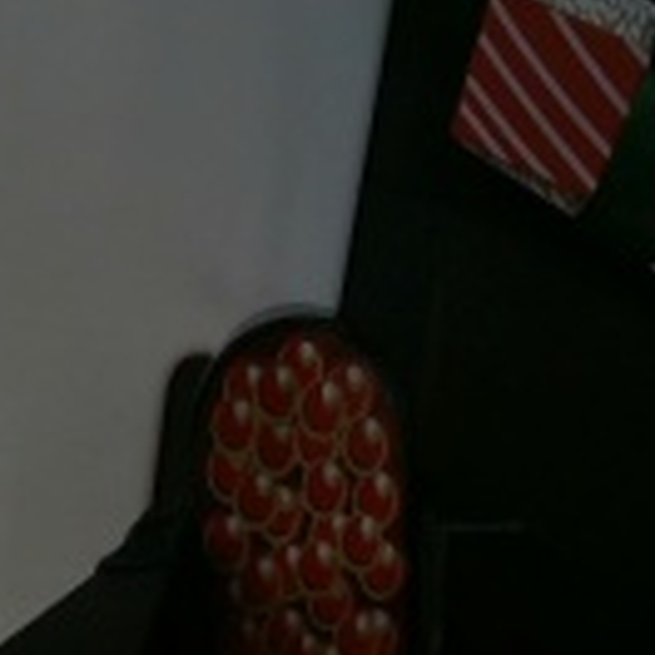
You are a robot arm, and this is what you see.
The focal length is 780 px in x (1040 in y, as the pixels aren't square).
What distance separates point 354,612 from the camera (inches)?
I'd say 4.8 in.
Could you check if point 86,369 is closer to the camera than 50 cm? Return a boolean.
True
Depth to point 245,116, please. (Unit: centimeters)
Maybe 23.3 cm.
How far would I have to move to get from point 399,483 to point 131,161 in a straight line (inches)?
Approximately 5.7 in.
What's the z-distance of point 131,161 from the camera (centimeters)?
Around 23.8 cm.
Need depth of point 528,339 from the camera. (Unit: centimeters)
I'd estimate 22.7 cm.
